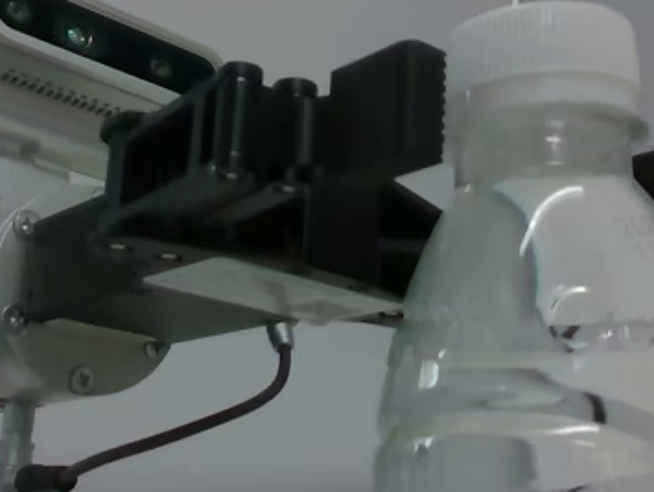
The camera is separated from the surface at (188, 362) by 76.9 centimetres.
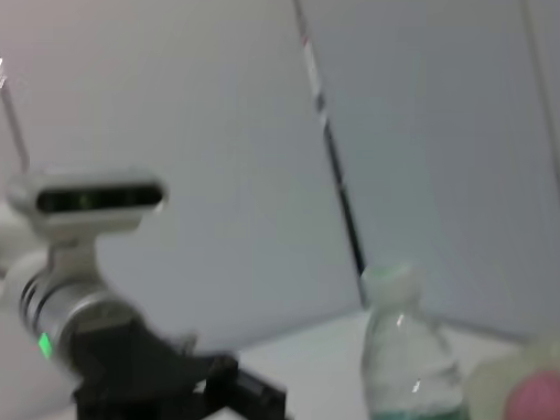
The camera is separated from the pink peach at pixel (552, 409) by 44.5 centimetres.
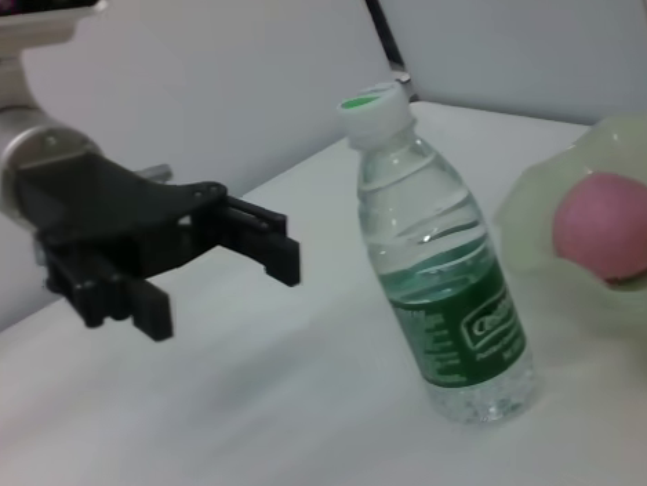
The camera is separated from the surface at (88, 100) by 84.6 centimetres.
